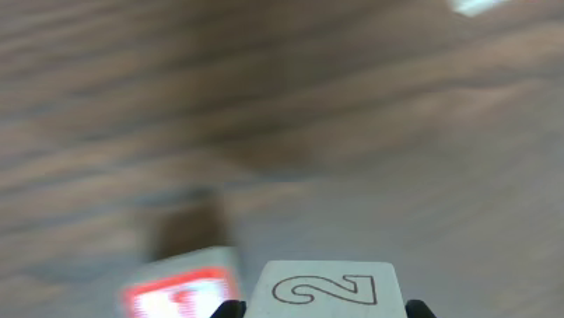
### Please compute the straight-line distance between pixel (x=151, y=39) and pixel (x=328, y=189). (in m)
0.085 m

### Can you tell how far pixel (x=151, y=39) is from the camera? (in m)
0.169 m

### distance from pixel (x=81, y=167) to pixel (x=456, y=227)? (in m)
0.143 m

